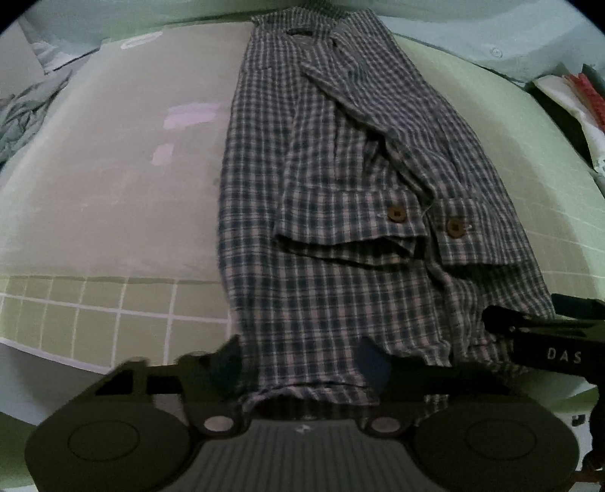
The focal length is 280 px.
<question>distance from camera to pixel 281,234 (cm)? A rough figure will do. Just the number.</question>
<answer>18</answer>
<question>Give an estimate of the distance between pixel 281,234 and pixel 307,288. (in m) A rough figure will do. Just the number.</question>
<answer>0.04</answer>
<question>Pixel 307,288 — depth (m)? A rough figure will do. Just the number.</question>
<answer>0.18</answer>
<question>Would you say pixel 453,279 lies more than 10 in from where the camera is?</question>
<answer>No.</answer>
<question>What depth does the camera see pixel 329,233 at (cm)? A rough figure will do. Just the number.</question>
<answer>18</answer>
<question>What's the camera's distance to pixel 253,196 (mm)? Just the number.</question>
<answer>192</answer>
